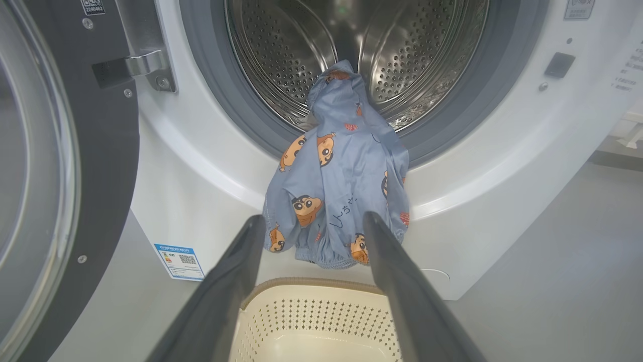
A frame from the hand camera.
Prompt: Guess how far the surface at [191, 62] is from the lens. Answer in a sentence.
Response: It's 23.4 centimeters away.

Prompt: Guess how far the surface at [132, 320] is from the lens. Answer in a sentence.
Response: It's 41.1 centimeters away.

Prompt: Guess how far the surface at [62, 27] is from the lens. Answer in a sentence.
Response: It's 14.3 centimeters away.

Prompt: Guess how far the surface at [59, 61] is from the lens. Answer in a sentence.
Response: It's 14.6 centimeters away.

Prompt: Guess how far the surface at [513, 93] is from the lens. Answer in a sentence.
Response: It's 24.4 centimeters away.

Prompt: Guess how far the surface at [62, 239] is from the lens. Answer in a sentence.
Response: It's 17.4 centimeters away.

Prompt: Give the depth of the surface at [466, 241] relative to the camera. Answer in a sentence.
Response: That's 35.8 centimeters.

